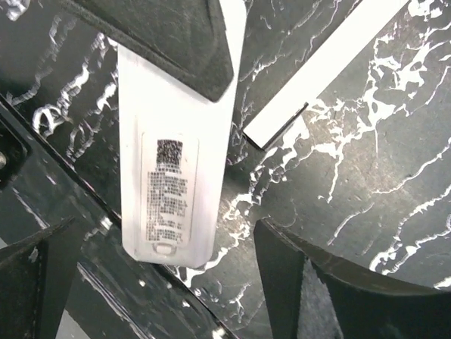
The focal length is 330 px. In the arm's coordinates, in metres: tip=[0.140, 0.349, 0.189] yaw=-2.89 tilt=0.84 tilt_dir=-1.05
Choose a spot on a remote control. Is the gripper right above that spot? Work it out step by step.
Remote control: at (169, 189)
Spot straight below the gripper: (169, 222)
Offset right in the picture ~ 0.002 m
Offset up in the picture ~ 0.017 m
Picture right, in the arm's axes = (cos(yaw), sin(yaw)) = (cos(-2.89), sin(-2.89)) = (-0.969, -0.249)
Picture up, in the arm's axes = (-sin(yaw), cos(yaw)) = (0.249, -0.969)
Move = offset right * picture right + offset up * picture up = 0.002 * (-0.969, -0.249) + 0.017 * (0.249, -0.969) = (0.002, -0.017) m
New position = tip + move = (0.140, 0.349) + (0.002, -0.017) = (0.142, 0.332) m
Length of the move = sqrt(0.002**2 + (-0.017)**2) = 0.017 m
Lined up (within 0.02 m)? 0.017 < 0.02, so yes
